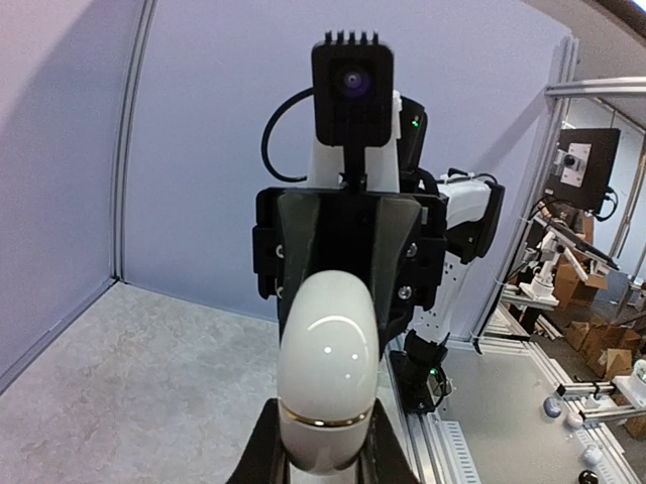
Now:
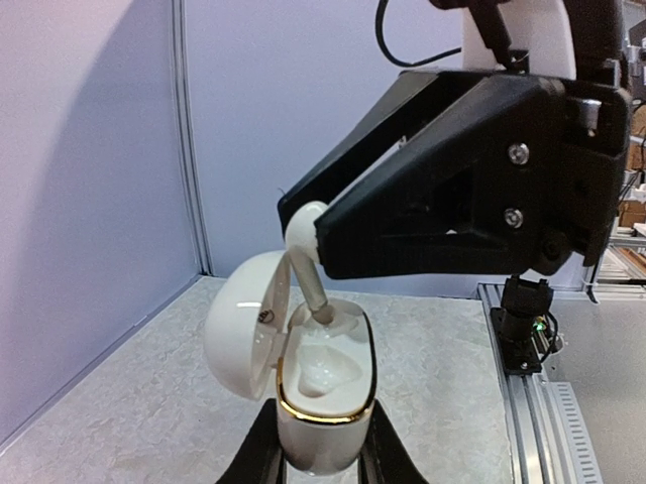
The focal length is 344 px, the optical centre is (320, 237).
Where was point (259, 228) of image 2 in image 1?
[181, 243]
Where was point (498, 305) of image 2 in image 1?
[397, 348]
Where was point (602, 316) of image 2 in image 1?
[484, 365]
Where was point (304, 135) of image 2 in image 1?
[245, 164]
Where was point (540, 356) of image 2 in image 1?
[433, 398]
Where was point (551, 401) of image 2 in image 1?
[443, 437]
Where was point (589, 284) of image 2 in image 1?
[476, 337]
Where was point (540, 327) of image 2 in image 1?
[433, 372]
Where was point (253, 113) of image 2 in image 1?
[200, 129]
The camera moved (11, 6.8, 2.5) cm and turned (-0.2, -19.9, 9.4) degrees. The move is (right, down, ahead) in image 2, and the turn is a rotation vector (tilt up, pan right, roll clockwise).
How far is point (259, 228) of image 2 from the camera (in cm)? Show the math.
Same point in image 1: (181, 243)
Lens distortion: too large to triangulate
Estimated depth ≈ 87.0 cm
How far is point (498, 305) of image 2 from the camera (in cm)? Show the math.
Same point in image 1: (397, 348)
Lens distortion: too large to triangulate
Estimated depth ≈ 67.4 cm
